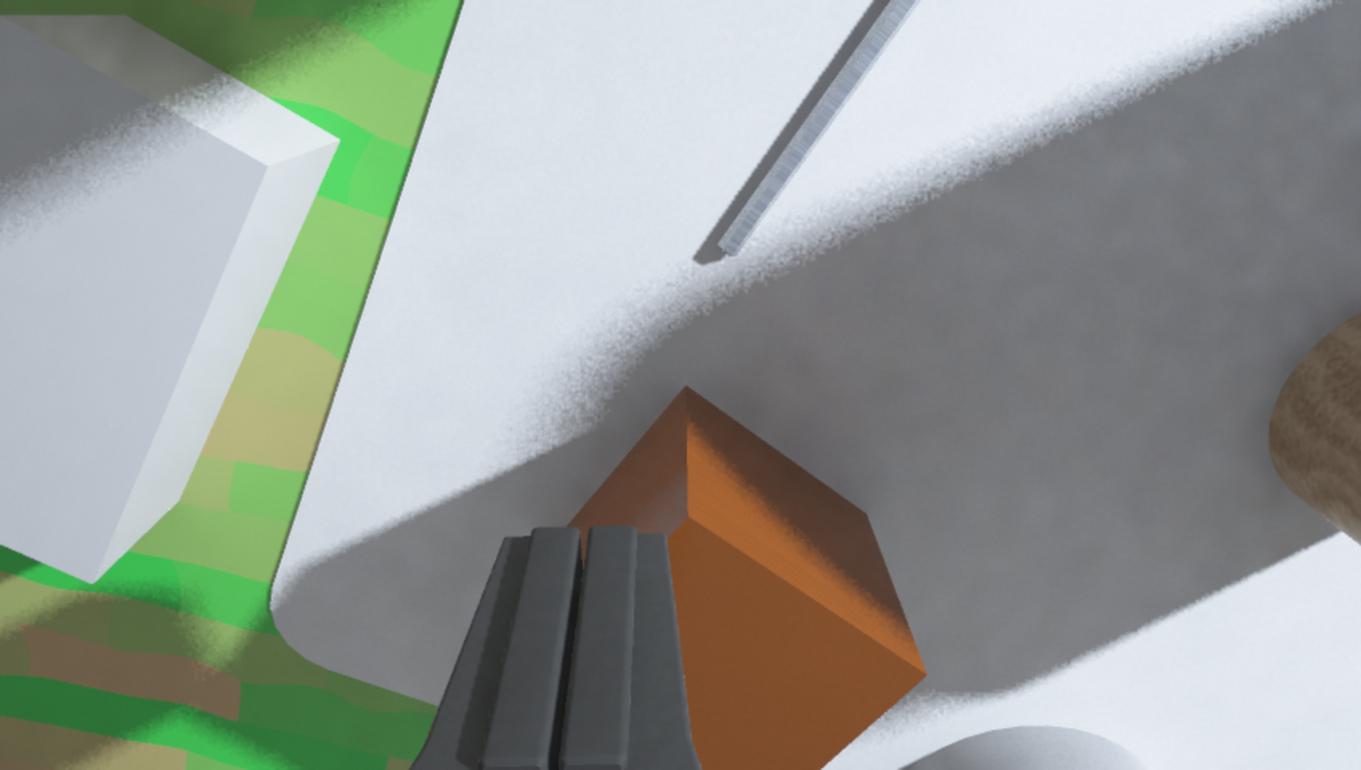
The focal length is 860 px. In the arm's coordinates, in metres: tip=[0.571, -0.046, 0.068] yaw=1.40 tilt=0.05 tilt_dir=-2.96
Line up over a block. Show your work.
Block: pixel (763, 591)
Spot straight below the gripper: (617, 426)
Offset right in the image ≈ 0.022 m
Offset up in the image ≈ -0.004 m
Image right, in the arm's axes = (cos(yaw), sin(yaw)) = (cos(1.40), sin(1.40)) = (0.170, 0.985)
Image up, in the arm's axes = (-sin(yaw), cos(yaw)) = (-0.985, 0.170)
Move = offset right × image right + offset up × image up = 0.022 × (0.170, 0.985) + (-0.004) × (-0.985, 0.170) = (0.008, 0.021) m
Target = tip + move = (0.571, -0.046) + (0.008, 0.021) = (0.579, -0.025) m
Length of the move = √(0.008² + 0.021²) = 0.022 m
Already lined up (within 0.02 m)? 0.022 ≥ 0.02, so no
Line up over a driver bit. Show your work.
Driver bit: pixel (817, 124)
Spot straight below the gripper: (617, 426)
Offset right in the image ≈ 0.032 m
Offset up in the image ≈ 0.050 m
Image right, in the arm's axes = (cos(yaw), sin(yaw)) = (cos(1.40), sin(1.40)) = (0.170, 0.985)
Image up, in the arm's axes = (-sin(yaw), cos(yaw)) = (-0.985, 0.170)
Move = offset right × image right + offset up × image up = 0.032 × (0.170, 0.985) + 0.050 × (-0.985, 0.170) = (-0.044, 0.040) m
Target = tip + move = (0.571, -0.046) + (-0.044, 0.040) = (0.527, -0.006) m
Length of the move = √((-0.044)² + 0.040²) = 0.059 m
Already lined up (within 0.02 m)? 0.059 ≥ 0.02, so no
